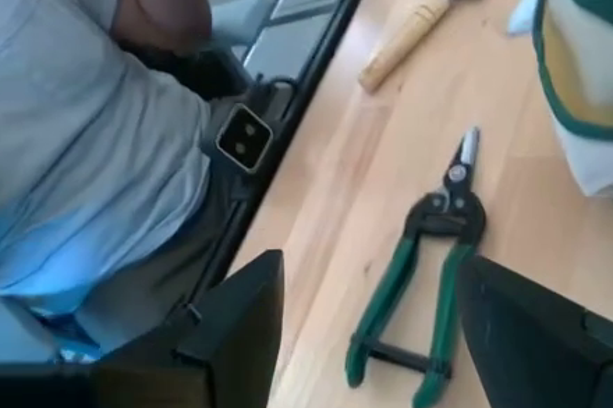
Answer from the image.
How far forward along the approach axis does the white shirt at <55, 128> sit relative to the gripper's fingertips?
about 32.5 cm

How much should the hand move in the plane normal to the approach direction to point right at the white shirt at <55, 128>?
27.4 cm to the left, 3.6 cm down

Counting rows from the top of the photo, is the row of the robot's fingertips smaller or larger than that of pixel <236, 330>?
smaller

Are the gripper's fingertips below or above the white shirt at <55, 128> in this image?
below

